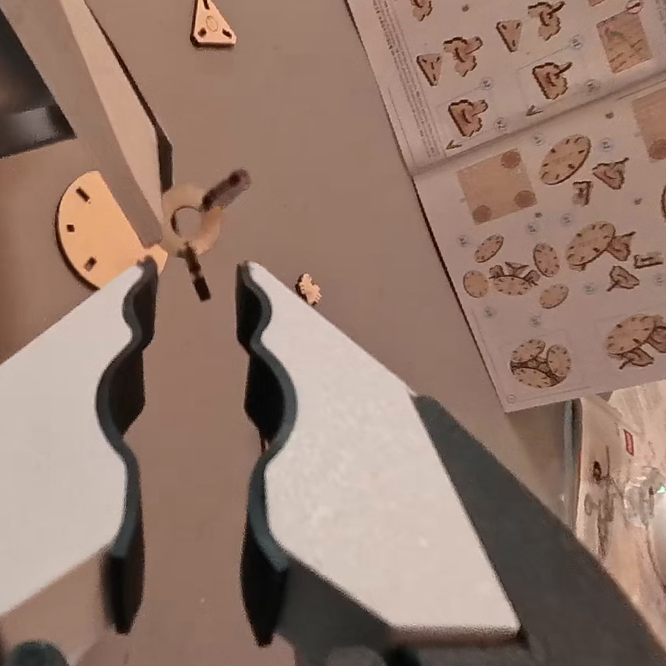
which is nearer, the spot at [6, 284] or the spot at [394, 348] The spot at [6, 284] is in front.
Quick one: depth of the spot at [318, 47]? Estimated at 37.7 centimetres.
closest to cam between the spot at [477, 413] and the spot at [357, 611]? The spot at [357, 611], by the look of it.
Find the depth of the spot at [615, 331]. I'd estimate 44.6 centimetres.
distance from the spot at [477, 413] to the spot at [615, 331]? My estimate is 9.7 centimetres.
